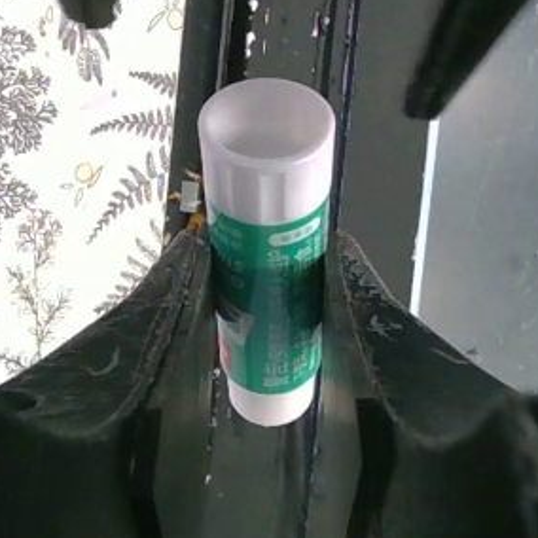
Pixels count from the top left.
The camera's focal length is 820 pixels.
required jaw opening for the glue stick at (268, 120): 18 mm
